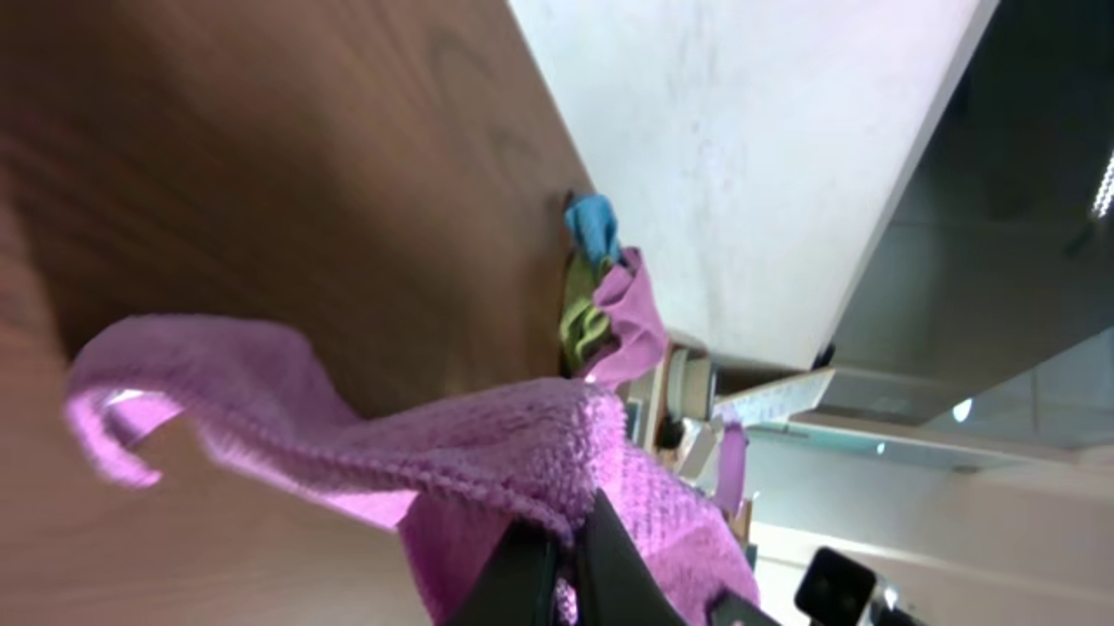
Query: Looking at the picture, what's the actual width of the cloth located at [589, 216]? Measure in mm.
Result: The cloth located at [589, 216]: about 53 mm.
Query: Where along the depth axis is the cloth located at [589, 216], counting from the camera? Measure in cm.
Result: It's 63.6 cm away.
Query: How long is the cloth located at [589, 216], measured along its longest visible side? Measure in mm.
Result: Around 82 mm, longest side.
